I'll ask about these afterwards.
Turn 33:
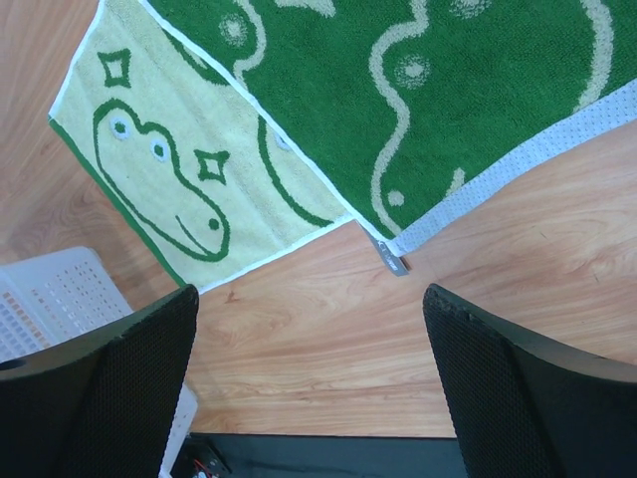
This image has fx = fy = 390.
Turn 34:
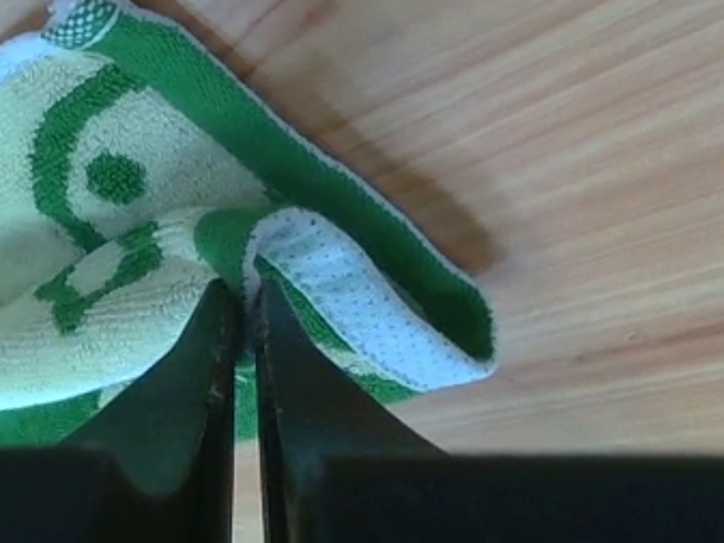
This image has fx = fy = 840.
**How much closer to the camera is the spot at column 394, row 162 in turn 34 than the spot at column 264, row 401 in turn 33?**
12.5 inches

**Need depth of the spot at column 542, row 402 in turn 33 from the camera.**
Approx. 2.8 inches

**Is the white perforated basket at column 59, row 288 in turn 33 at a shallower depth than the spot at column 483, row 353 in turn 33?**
No

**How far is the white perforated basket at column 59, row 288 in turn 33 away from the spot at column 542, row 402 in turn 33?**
Approx. 18.9 inches

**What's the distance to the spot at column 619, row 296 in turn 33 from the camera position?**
Approx. 9.1 inches

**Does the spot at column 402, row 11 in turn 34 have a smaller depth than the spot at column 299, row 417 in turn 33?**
Yes

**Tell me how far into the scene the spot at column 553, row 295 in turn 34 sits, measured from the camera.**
Approx. 7.6 inches

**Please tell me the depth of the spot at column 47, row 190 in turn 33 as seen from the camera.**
Approx. 18.4 inches

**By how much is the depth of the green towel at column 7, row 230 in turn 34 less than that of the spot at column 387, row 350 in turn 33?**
6.2 inches

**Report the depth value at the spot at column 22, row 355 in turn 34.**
Approx. 7.5 inches

